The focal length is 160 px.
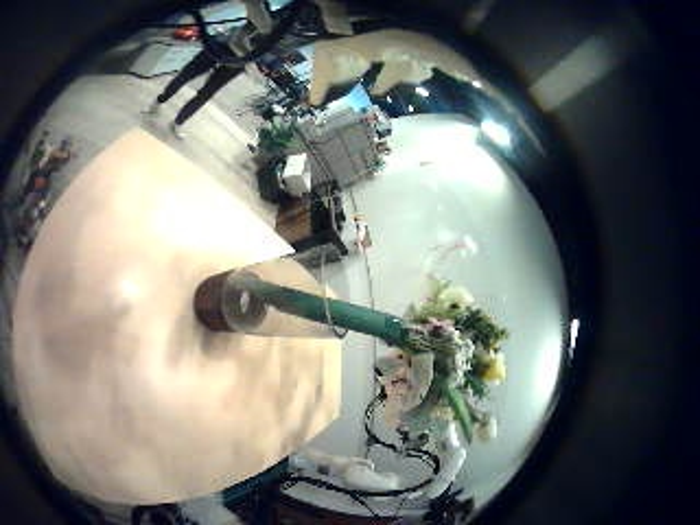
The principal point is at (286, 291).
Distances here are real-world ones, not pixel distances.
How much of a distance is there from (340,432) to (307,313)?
1541 millimetres

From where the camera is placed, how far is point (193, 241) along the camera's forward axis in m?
0.294

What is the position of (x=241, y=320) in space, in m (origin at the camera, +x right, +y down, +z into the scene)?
(-0.062, 0.042, 0.224)

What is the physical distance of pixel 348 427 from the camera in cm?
104.7

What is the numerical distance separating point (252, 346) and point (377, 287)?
4.388 ft

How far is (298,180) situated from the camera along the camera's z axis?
1.511 metres

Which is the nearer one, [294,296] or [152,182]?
[294,296]

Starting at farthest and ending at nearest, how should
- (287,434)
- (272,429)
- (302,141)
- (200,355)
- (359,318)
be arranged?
(302,141) → (287,434) → (272,429) → (200,355) → (359,318)

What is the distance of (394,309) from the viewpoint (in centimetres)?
120.0

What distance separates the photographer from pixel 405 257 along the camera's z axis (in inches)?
49.97

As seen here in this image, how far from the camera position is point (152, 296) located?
21.9 cm

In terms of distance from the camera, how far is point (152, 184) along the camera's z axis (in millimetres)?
219

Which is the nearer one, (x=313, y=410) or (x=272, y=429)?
(x=272, y=429)

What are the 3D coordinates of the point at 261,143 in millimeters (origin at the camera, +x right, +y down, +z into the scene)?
(-254, -1550, 1330)

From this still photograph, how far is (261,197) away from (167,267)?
182.8cm

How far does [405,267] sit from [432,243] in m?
0.365

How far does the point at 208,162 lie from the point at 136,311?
1.610m

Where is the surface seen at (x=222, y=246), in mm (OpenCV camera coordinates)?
(-146, -103, 353)

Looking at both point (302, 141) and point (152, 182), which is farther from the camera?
point (302, 141)

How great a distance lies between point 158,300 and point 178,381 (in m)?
0.142

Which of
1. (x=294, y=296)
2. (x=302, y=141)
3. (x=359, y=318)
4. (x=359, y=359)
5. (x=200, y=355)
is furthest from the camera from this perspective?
(x=302, y=141)

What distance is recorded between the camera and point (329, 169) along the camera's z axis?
175.5 centimetres

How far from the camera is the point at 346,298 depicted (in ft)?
0.768
